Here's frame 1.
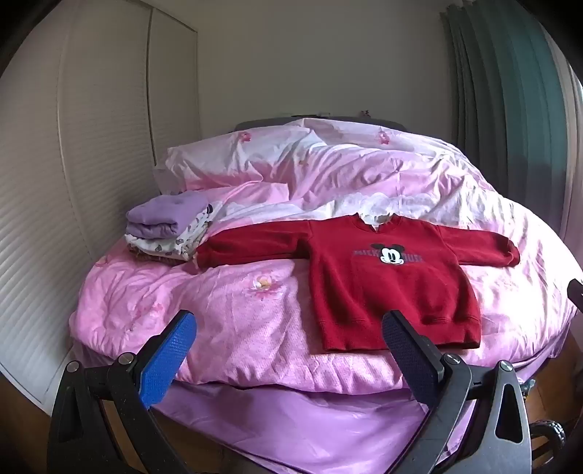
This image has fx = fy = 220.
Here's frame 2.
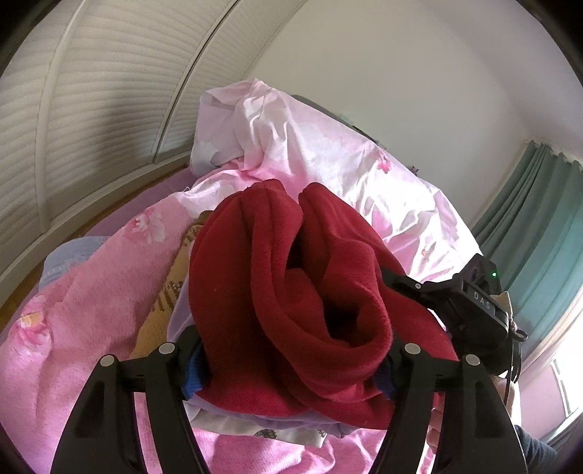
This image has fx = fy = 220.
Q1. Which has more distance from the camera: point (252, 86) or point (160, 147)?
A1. Farther: point (160, 147)

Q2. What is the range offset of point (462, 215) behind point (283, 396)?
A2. Estimated 80.2 in.

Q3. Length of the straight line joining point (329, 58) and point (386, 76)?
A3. I'd say 21.9 in.

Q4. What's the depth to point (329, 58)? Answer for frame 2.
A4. 58.8 in or so.

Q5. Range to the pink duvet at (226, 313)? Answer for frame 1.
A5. Close to 14.4 in.

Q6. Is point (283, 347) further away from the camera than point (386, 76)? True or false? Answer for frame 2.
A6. false

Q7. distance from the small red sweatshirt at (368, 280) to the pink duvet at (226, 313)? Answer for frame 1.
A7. That's roughly 10.3 in.

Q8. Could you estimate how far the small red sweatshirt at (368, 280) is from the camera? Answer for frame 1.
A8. Somewhere near 15.5 in.

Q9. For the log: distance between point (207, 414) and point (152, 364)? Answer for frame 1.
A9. ~11.6 in

